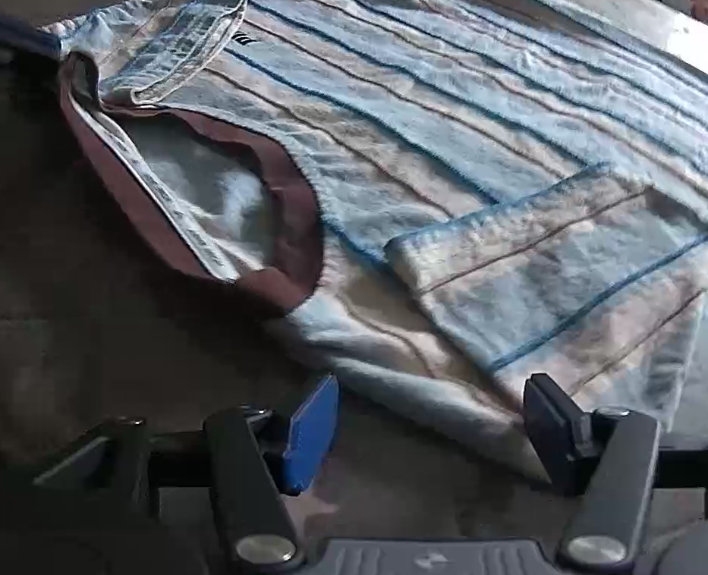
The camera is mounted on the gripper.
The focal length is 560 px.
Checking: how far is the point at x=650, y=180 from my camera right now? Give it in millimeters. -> 269 mm.
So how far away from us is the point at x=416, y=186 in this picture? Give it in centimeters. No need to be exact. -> 24 cm.
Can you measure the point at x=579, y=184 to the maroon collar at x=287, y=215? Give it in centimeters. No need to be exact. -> 13 cm.
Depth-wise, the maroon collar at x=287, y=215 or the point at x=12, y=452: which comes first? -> The point at x=12, y=452.
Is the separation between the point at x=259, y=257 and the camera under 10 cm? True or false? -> False.
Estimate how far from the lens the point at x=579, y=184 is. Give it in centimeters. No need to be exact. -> 24 cm.
